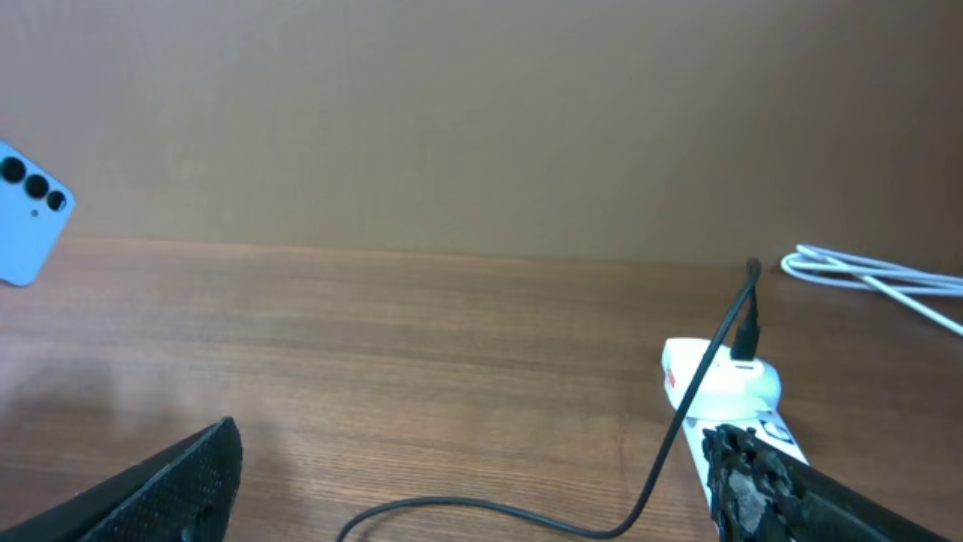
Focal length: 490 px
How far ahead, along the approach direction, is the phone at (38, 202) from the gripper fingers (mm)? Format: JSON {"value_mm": 208}
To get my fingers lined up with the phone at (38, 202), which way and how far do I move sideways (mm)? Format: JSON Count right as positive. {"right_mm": -266}
